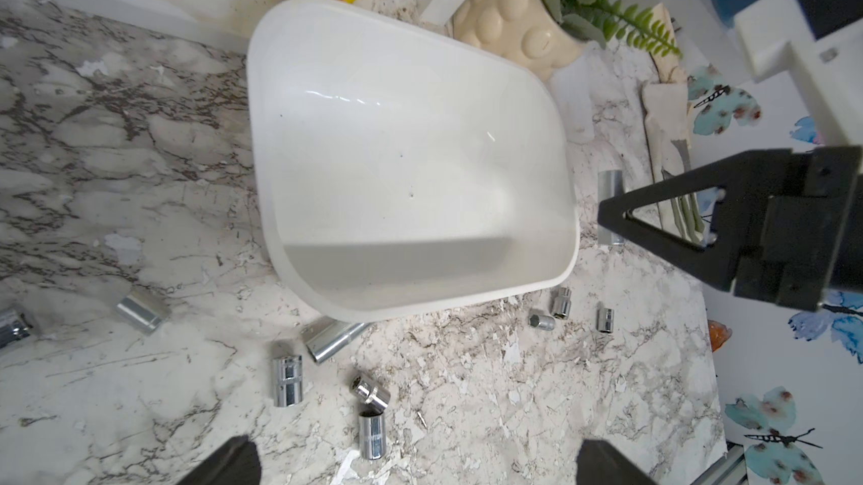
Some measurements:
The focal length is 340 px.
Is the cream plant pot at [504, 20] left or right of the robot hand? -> right
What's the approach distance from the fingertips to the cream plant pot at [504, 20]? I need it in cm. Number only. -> 24.5
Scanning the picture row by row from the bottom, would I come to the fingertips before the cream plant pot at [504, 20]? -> yes
